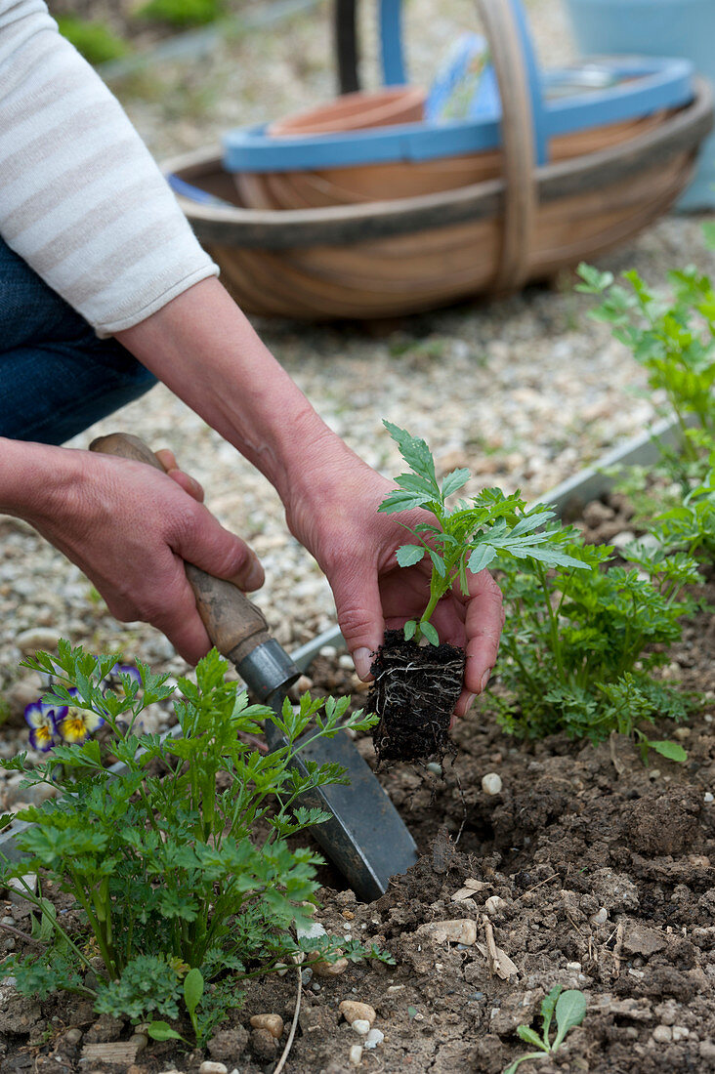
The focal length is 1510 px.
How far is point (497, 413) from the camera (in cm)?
137.3
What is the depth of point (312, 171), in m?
1.495
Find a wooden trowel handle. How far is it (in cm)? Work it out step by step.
Pixel: (207, 590)
Edges: (113, 433), (248, 652)
Size in pixels = √((248 - 113)² + (652 - 433)²) = 257 px
Actual size ≈ 14.5 cm
Depth = focal length · actual size / size in pixels = 1510 · 14.5 / 257 = 85.2 cm
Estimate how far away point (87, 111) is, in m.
0.870
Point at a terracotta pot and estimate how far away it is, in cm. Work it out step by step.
Pixel: (356, 113)
Edges: (268, 130), (424, 100)
Size in pixels = √((424 - 268)² + (130 - 100)²) = 159 px
Actual size ≈ 18.1 cm
Depth = focal length · actual size / size in pixels = 1510 · 18.1 / 159 = 171.9 cm
